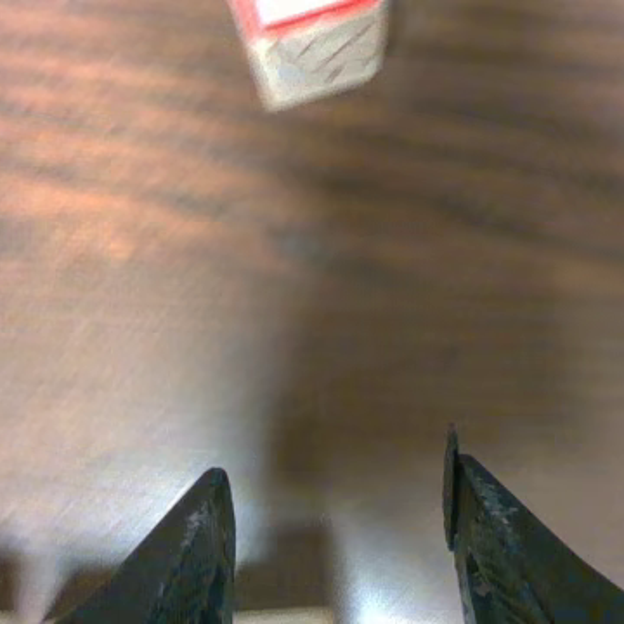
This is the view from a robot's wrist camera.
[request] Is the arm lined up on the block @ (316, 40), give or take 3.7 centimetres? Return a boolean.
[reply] False
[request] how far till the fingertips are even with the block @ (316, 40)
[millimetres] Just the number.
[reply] 63
